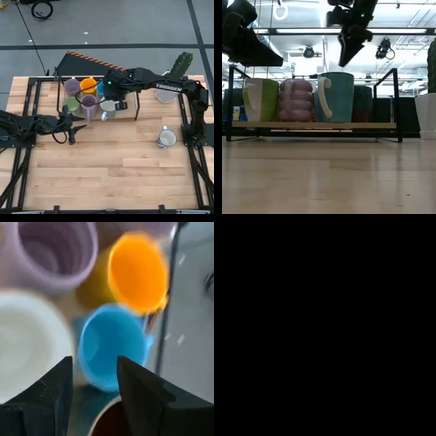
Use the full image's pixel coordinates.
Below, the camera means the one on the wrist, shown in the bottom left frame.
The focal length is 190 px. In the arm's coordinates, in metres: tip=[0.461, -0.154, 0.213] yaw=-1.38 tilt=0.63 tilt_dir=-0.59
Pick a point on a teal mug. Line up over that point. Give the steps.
Teal mug: pixel (6, 352)
Going straight down, the gripper lands at: (27, 351)
Gap right in the picture ≈ -0.028 m
Gap up in the picture ≈ -0.002 m
Picture right, in the arm's axes = (cos(yaw), sin(yaw)) = (cos(-1.38), sin(-1.38)) = (0.190, -0.982)
Picture up, in the arm's axes = (-sin(yaw), cos(yaw)) = (0.982, 0.190)
Move = gap right · picture right + gap up · picture up = -0.028 · (0.190, -0.982) + (-0.002) · (0.982, 0.190) = (-0.007, 0.027) m
Target = tip + move = (0.461, -0.154) + (-0.007, 0.027) = (0.454, -0.127) m
Distance to move = √((-0.007)² + 0.027²) = 0.028 m
Lined up before moving (within 0.02 m)? 0.028 ≥ 0.02, so no
